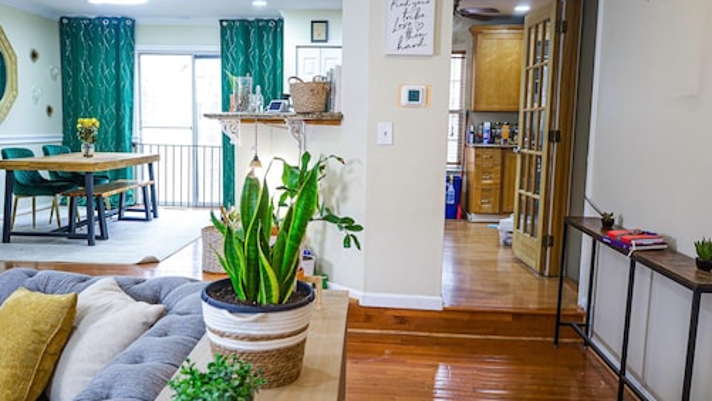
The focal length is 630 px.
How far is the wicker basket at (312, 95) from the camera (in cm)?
389.3
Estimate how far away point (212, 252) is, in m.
4.605
